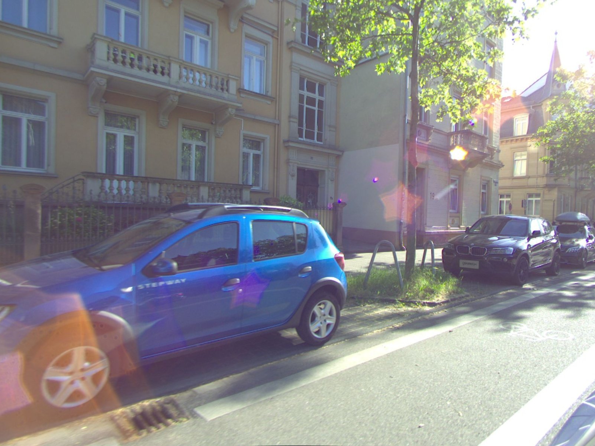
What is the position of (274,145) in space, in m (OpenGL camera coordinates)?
(-1.00, 3.25, -15.99)

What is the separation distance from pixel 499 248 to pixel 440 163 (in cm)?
954

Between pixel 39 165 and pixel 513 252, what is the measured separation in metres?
13.2

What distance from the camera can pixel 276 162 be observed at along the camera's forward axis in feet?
52.5

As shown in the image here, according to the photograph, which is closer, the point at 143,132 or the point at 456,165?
the point at 143,132

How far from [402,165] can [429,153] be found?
2150 millimetres

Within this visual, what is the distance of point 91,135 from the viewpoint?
1152 cm

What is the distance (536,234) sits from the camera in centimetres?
935

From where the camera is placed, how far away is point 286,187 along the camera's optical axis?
1616 cm

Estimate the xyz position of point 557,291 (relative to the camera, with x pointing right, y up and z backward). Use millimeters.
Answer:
(5458, -1389, -7750)

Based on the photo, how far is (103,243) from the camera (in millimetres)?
3704

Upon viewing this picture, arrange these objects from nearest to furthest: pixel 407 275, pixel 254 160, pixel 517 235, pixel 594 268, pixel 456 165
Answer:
pixel 407 275 → pixel 517 235 → pixel 594 268 → pixel 254 160 → pixel 456 165

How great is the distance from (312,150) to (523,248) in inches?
402

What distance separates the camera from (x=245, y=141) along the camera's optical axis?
52.0ft

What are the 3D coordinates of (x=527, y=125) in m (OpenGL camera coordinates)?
(19.80, 8.10, -31.69)

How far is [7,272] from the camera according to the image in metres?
2.98

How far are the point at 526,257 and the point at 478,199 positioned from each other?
40.3 ft

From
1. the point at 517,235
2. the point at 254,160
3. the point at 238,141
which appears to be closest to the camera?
the point at 517,235

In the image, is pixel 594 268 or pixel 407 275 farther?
pixel 594 268

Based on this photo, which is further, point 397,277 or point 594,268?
point 594,268

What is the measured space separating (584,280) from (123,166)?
46.1 ft

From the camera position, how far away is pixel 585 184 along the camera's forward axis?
33231 mm

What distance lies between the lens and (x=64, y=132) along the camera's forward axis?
11.0 m
